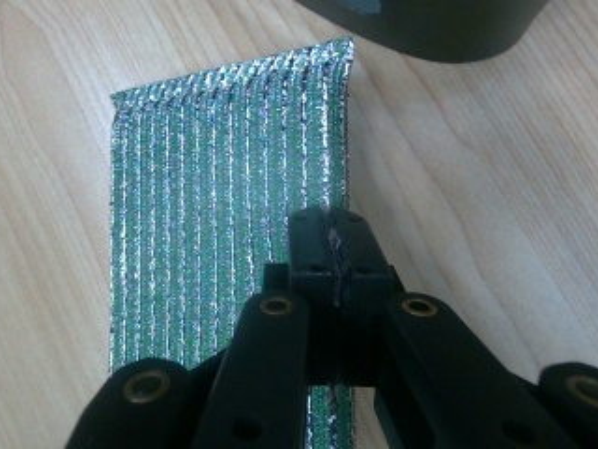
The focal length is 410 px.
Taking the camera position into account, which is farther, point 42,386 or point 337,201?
point 42,386

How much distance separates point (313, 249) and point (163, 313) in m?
0.082

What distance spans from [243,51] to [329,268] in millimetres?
108

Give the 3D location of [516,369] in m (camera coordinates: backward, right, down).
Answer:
(-0.142, 0.075, 0.050)

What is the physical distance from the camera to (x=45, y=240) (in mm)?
159

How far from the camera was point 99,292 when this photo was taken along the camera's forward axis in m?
0.156

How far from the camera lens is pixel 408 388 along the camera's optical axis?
0.202ft

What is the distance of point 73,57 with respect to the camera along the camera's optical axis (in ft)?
0.528

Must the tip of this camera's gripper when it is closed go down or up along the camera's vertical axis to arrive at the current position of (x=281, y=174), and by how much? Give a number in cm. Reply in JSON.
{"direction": "up", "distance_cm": 2.3}

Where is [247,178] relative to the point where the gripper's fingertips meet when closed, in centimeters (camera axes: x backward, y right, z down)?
(-2.4, -2.2, -2.2)

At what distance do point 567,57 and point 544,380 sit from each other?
0.429ft

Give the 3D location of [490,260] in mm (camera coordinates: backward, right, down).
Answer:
(-144, 66, 13)

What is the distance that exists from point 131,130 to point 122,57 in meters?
0.032

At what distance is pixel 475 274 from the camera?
144mm

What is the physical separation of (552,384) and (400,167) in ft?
0.324

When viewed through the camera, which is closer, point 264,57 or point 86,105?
point 264,57

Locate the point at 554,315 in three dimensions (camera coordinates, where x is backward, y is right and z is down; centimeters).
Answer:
(-14.1, 8.7, 3.1)

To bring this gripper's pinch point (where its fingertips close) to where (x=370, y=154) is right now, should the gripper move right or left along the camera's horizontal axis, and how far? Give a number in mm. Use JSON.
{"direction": "right", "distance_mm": 22}

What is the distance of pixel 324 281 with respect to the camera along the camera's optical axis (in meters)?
0.080

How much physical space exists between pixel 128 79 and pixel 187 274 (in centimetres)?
8.2

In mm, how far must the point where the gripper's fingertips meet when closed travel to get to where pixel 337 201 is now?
20

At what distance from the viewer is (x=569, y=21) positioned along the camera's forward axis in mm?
145

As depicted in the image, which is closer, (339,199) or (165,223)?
(339,199)

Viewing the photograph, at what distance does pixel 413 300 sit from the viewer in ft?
0.248

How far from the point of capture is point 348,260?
0.083 metres
